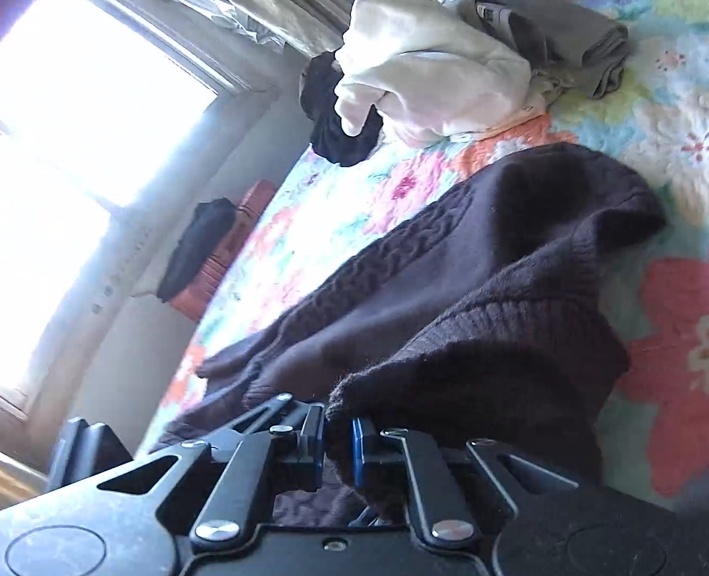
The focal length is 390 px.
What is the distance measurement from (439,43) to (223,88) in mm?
1347

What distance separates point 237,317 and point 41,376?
0.790m

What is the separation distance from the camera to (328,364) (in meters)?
0.378

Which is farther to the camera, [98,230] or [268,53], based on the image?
[268,53]

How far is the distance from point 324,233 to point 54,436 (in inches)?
42.34

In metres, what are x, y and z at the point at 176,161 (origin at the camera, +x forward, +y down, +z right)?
(1.283, -0.467, -0.628)

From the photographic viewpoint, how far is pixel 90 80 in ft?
3.709

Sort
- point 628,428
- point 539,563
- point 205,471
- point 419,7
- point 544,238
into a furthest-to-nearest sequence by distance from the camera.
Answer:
point 419,7
point 544,238
point 628,428
point 205,471
point 539,563

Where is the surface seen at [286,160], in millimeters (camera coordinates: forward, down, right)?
(1510, -510, -264)

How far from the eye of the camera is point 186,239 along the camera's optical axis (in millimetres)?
1075

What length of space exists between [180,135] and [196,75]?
1.031ft

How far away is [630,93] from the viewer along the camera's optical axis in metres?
0.319

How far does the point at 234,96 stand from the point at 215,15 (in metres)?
0.390

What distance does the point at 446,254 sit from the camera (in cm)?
36.2

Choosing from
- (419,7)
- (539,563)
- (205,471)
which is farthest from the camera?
(419,7)

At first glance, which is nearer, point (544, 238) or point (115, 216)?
point (544, 238)

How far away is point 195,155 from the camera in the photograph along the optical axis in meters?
1.322

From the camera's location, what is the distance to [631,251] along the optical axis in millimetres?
240

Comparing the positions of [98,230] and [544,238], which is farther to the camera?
[98,230]

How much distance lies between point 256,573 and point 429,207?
15.22 inches

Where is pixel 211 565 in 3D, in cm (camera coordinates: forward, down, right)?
(4.5, 4.0, -2.0)

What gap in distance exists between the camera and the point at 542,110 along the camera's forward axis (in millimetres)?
407

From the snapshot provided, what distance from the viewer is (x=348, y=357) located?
14.38 inches
